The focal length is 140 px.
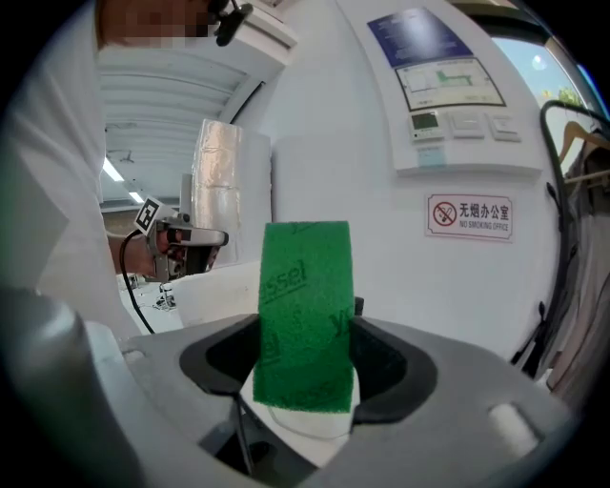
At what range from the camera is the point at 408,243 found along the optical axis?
376 millimetres

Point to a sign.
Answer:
(470,217)

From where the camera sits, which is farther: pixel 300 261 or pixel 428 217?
pixel 428 217

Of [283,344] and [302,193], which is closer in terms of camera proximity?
[283,344]

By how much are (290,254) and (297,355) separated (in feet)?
0.23

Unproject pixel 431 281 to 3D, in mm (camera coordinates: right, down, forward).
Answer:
(363, 108, 331)

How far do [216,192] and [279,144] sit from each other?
0.45 metres

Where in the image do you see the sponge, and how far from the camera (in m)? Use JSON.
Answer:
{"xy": [305, 315], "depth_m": 0.092}

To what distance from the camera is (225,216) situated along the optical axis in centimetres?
57.8

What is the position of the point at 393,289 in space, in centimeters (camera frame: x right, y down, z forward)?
(28.3, 14.6, 41.4)

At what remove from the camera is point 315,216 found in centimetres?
60.0

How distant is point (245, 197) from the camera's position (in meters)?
0.64

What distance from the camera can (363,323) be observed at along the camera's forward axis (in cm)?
7.7

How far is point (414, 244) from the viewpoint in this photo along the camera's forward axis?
14.35 inches

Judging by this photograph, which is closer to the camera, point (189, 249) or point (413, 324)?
point (189, 249)

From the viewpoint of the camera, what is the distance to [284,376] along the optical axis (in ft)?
0.25

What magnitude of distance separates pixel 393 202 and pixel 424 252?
176 mm

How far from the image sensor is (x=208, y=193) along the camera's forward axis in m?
0.52

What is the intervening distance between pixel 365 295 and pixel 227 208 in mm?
666
